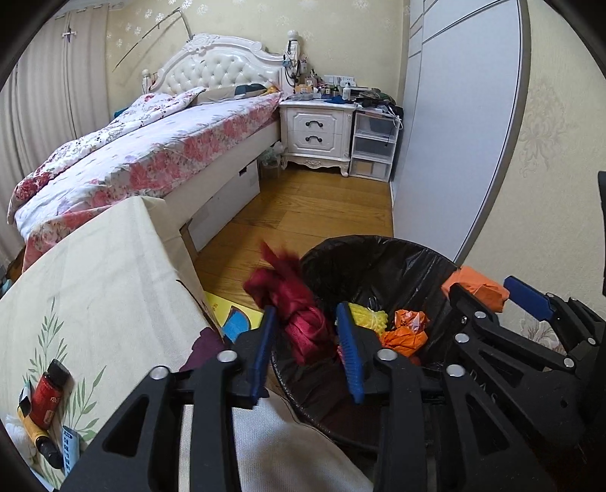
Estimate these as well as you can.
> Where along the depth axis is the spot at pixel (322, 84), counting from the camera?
approx. 1.50 m
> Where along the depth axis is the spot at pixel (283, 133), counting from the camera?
approx. 1.53 m
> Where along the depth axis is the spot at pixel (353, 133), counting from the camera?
approx. 1.48 m
